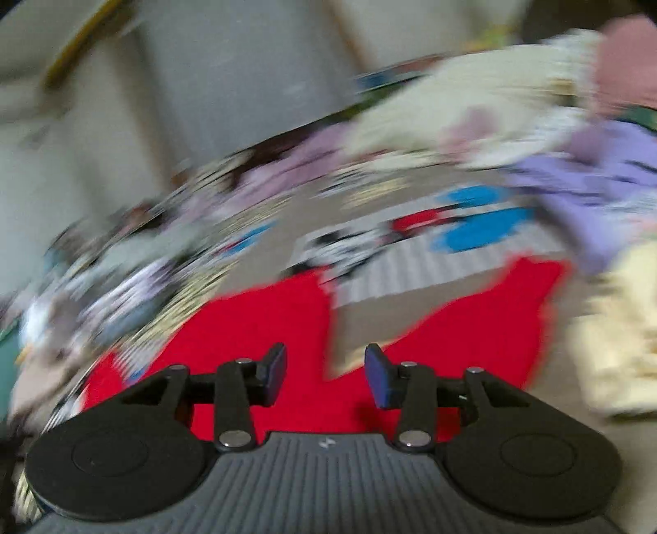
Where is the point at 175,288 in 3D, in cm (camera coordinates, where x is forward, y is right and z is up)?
(66.1, -35.0, -2.6)

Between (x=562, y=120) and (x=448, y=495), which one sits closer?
(x=448, y=495)

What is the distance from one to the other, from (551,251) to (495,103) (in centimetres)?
52.4

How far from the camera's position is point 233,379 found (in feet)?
0.271

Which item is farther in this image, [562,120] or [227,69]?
[227,69]

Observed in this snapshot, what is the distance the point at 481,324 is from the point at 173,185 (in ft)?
6.992

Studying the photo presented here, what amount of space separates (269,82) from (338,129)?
1.691 ft

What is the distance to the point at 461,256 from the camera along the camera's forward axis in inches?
12.15

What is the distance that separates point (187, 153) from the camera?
5.459 ft

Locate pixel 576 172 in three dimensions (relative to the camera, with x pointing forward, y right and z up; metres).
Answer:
(0.226, 0.265, 0.111)

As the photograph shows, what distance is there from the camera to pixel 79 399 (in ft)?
1.209

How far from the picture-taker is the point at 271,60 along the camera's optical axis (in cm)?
135.5

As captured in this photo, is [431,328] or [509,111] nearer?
[431,328]

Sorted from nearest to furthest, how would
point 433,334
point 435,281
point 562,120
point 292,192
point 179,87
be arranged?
point 433,334 → point 435,281 → point 562,120 → point 292,192 → point 179,87

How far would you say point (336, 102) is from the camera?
1422 millimetres

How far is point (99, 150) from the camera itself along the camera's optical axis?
175.5 cm

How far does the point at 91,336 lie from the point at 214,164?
1.251 meters

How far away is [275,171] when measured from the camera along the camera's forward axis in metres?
1.328

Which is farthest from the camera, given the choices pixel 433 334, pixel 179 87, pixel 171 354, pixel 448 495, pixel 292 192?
pixel 179 87

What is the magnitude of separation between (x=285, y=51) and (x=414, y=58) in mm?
702

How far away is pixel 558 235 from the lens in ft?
0.841

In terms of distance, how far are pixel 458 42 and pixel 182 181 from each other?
1936mm

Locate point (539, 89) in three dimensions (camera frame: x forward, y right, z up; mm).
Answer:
(519, 545, 476)
